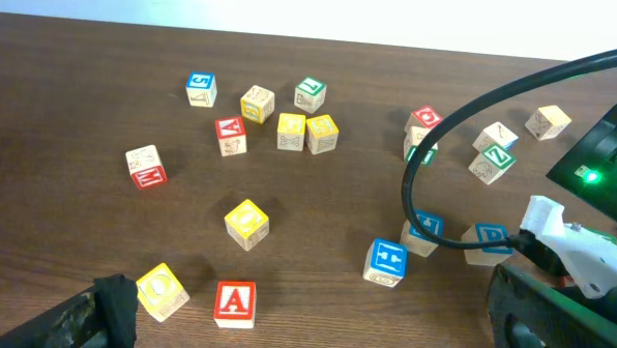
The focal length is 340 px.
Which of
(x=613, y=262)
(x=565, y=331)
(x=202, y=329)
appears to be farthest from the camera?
(x=202, y=329)

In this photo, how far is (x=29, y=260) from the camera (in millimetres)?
304

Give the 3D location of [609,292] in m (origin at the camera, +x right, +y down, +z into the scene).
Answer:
(0.189, 0.075, 0.214)

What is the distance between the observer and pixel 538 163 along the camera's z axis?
1.403ft

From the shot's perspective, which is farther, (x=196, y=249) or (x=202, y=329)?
(x=196, y=249)

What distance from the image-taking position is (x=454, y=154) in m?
0.424

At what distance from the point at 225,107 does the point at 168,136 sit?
0.273ft

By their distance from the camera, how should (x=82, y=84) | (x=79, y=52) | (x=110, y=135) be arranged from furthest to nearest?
(x=79, y=52)
(x=82, y=84)
(x=110, y=135)

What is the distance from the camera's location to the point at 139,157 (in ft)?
1.131

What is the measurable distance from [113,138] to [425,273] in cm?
38.2

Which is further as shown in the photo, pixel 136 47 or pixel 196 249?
pixel 136 47

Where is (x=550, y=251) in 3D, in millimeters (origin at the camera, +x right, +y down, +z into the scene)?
(177, 56, 248)

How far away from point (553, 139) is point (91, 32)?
0.701m

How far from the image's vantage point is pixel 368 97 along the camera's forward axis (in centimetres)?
47.7

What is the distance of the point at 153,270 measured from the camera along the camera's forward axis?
10.90 inches

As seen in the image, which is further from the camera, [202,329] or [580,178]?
[202,329]

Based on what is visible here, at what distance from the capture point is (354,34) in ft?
1.800

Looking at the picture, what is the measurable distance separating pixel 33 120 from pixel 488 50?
67.5 cm

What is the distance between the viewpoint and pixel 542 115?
17.19 inches

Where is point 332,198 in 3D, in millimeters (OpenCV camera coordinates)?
(27, 27, 371)

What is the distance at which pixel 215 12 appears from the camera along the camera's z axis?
0.527 meters

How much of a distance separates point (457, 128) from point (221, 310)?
1.208ft

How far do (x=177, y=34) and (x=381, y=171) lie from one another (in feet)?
1.296
